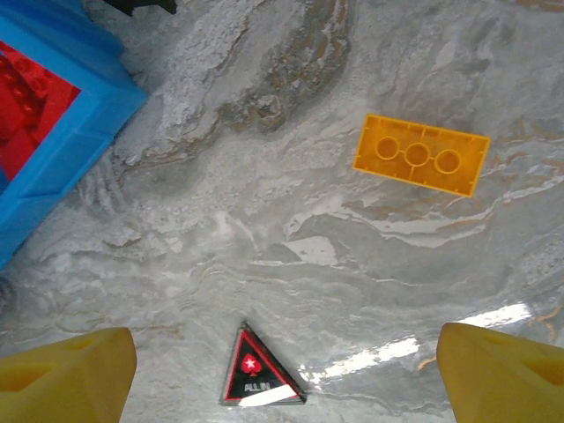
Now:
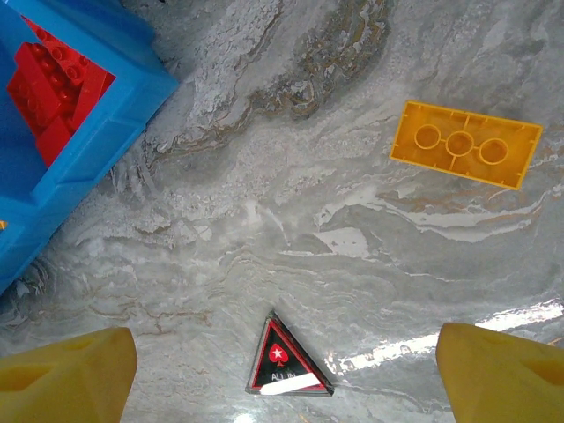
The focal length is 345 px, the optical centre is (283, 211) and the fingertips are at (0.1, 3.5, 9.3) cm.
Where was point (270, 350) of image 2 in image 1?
[243, 360]
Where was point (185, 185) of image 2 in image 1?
[155, 197]
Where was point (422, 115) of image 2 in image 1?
[382, 128]
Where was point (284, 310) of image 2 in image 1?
[256, 320]
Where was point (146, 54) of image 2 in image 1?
[114, 67]
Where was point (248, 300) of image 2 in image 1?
[220, 311]
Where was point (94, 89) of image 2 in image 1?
[59, 102]
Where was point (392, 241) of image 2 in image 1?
[358, 249]
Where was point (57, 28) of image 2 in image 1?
[20, 42]
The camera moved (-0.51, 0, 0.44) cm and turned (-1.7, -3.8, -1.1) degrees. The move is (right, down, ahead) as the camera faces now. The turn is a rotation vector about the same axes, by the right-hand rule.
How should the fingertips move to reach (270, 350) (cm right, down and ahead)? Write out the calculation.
Same point in image 1: (243, 360)
Lens distortion: small
Corrected for the turn = (243, 360) rotated by (1.7, 3.8, 1.1) degrees = (264, 347)
Shift in x = 264 - 270 = -6 px, too small to triangulate
Estimated depth ≈ 25.0 cm
Right of the camera = (x - centre x) · depth / focal length = (270 - 283) · 25.0 / 345 = -0.9 cm
Down from the camera = (y - centre y) · depth / focal length = (350 - 211) · 25.0 / 345 = 10.1 cm
From the fingertips = (right, down, depth) - fingertips = (-0.9, 10.1, 25.0) - (0.1, 3.5, 9.3) = (-1.0, 6.6, 15.7) cm
Is that point where the fingertips would close? no
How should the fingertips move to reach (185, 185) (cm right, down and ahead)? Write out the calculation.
Same point in image 1: (155, 197)
Lens distortion: small
Corrected for the turn = (155, 197) rotated by (1.7, 3.8, 1.1) degrees = (181, 185)
Shift in x = 181 - 185 = -4 px, too small to triangulate
Estimated depth ≈ 27.0 cm
Right of the camera = (x - centre x) · depth / focal length = (185 - 283) · 27.0 / 345 = -7.7 cm
Down from the camera = (y - centre y) · depth / focal length = (185 - 211) · 27.0 / 345 = -2.0 cm
From the fingertips = (right, down, depth) - fingertips = (-7.7, -2.0, 27.0) - (0.1, 3.5, 9.3) = (-7.8, -5.5, 17.7) cm
Is that point where the fingertips would close? no
